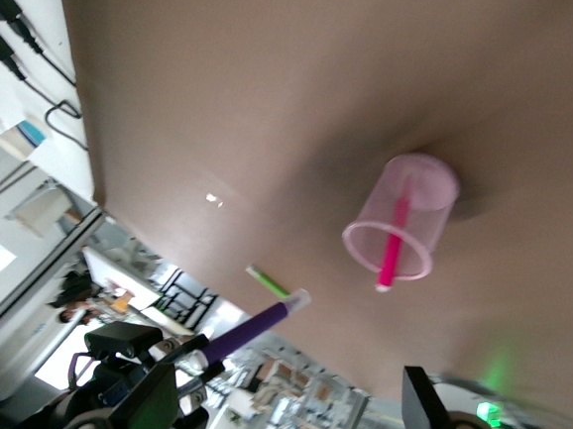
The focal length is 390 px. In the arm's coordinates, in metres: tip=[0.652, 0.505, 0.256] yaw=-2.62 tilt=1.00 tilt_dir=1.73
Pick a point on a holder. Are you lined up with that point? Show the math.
Holder: pixel (421, 189)
Where the gripper would land if lowered straight down: (469, 52)
Error right in the image ≈ 0.003 m
Error up in the image ≈ -0.127 m
Image right, in the arm's axes = (cos(yaw), sin(yaw)) = (cos(-2.62), sin(-2.62)) = (-0.867, -0.498)
Image up, in the arm's axes = (-sin(yaw), cos(yaw)) = (0.498, -0.867)
Move = error right × image right + error up × image up = 0.003 × (-0.867, -0.498) + (-0.127) × (0.498, -0.867) = (-0.066, 0.109) m
Goal = tip + move = (0.652, 0.505) + (-0.066, 0.109) = (0.586, 0.614) m
Distance to move = √((-0.066)² + 0.109²) = 0.127 m
Lined up (within 0.02 m)? 0.127 ≥ 0.02, so no
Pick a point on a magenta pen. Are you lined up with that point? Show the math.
Magenta pen: pixel (392, 244)
Where the gripper would land if lowered straight down: (469, 52)
Error right in the image ≈ -0.001 m
Error up in the image ≈ -0.152 m
Image right, in the arm's axes = (cos(yaw), sin(yaw)) = (cos(-2.62), sin(-2.62)) = (-0.867, -0.498)
Image up, in the arm's axes = (-sin(yaw), cos(yaw)) = (0.498, -0.867)
Move = error right × image right + error up × image up = -0.001 × (-0.867, -0.498) + (-0.152) × (0.498, -0.867) = (-0.075, 0.132) m
Goal = tip + move = (0.652, 0.505) + (-0.075, 0.132) = (0.577, 0.637) m
Distance to move = √((-0.075)² + 0.132²) = 0.152 m
Lined up (within 0.02 m)? 0.152 ≥ 0.02, so no
